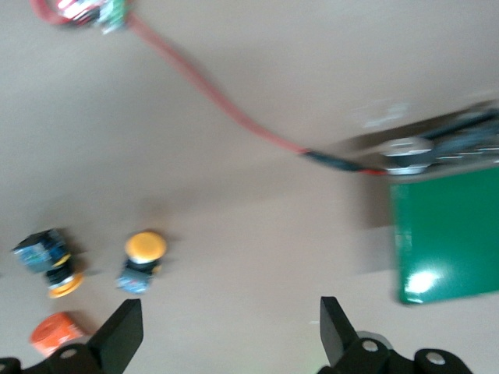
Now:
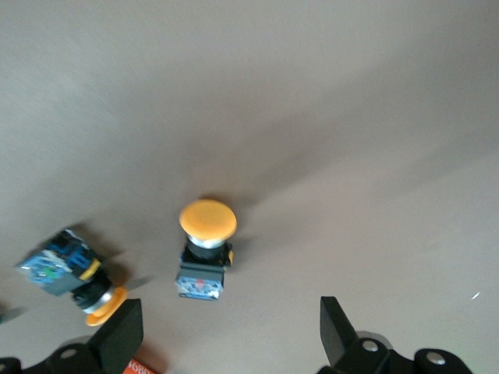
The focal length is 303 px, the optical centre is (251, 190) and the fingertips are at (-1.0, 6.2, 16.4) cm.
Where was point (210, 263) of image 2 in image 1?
[143, 271]
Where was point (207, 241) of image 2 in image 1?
[142, 260]
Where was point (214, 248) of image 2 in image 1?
[146, 263]
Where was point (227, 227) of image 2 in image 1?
[156, 253]
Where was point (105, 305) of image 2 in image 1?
[66, 284]
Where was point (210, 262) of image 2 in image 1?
[142, 270]
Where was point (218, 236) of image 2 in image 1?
[150, 258]
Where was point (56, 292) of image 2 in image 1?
[33, 271]
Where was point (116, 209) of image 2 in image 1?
[88, 226]
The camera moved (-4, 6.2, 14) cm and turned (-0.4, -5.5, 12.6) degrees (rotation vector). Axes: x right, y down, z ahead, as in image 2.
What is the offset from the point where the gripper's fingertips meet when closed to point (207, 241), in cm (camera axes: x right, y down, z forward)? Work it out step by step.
Same point in image 1: (142, 260)
Lens distortion: small
Without the rotation = (142, 260) rotated by (0.4, 5.5, -12.6) degrees = (191, 274)
Parallax in y = 274 - 241 = 33 px
Pixels from centre = 274 - 190 = 84 px
Depth = (focal length · move down - pixels from centre · move ahead) / parallax = (303 · 6.2 - 84 · 14) / 33 = (1878.6 - 1176) / 33 = 702.6 / 33 = 21.3 cm
Right of the camera = (x - centre x) · depth / focal length = (207 - 251) · 21.3 / 303 = -3.1 cm
Down from the camera = (y - centre y) · depth / focal length = (241 - 190) · 21.3 / 303 = 3.6 cm
From the fingertips = (right, down, depth) - fingertips = (-3.1, 3.6, 21.3) - (-1.0, 6.2, 16.4) = (-2.1, -2.6, 4.9) cm
Between the fingers? no
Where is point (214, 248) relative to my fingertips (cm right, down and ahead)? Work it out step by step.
Same point in image 1: (146, 263)
Lens distortion: small, but the point shifts too little to triangulate reliably
Depth by eye ≈ 21.5 cm
Right of the camera = (x - centre x) · depth / focal length = (214 - 251) · 21.5 / 303 = -2.6 cm
Down from the camera = (y - centre y) · depth / focal length = (248 - 190) · 21.5 / 303 = 4.1 cm
From the fingertips = (right, down, depth) - fingertips = (-2.6, 4.1, 21.5) - (-1.0, 6.2, 16.4) = (-1.6, -2.1, 5.1) cm
Between the fingers? no
